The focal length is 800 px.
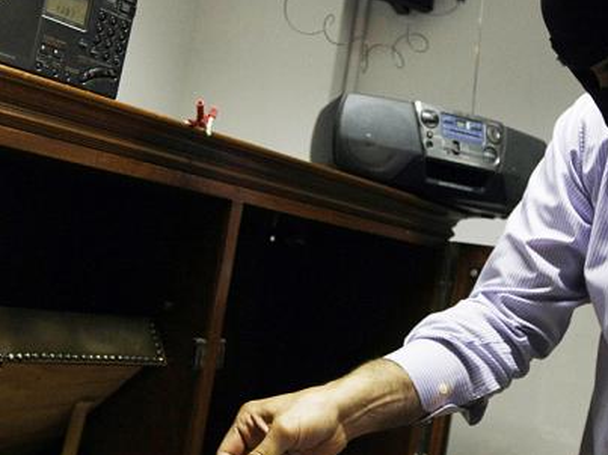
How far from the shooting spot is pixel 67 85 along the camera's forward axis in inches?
34.2

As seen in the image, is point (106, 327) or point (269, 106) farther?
point (269, 106)

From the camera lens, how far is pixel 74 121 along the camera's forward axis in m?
0.87

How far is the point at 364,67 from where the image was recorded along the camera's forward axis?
79.4 inches

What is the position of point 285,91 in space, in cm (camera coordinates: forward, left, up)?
(201, 5, 35)

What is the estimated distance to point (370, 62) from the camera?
2.01 metres

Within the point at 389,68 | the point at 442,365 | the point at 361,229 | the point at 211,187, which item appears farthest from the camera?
the point at 389,68

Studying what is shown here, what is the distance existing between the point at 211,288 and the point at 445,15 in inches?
45.2

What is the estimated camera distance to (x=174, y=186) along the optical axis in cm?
99

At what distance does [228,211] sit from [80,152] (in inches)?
9.3

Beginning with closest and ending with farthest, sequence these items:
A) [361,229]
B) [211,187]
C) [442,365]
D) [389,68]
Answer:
[442,365]
[211,187]
[361,229]
[389,68]

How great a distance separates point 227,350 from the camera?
5.17 feet

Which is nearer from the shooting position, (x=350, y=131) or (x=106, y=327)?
(x=106, y=327)

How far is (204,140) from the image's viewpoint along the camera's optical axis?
3.26ft

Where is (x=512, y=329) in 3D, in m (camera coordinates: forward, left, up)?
(0.95, -0.24, -0.12)

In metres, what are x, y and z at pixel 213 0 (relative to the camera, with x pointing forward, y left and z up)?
(2.13, 0.24, 0.61)

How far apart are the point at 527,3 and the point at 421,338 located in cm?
119

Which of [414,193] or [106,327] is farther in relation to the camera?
[414,193]

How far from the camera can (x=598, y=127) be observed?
938 mm

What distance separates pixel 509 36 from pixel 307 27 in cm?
49

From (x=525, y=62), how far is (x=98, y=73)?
3.87ft

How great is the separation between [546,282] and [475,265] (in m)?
0.47

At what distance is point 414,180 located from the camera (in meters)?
1.31
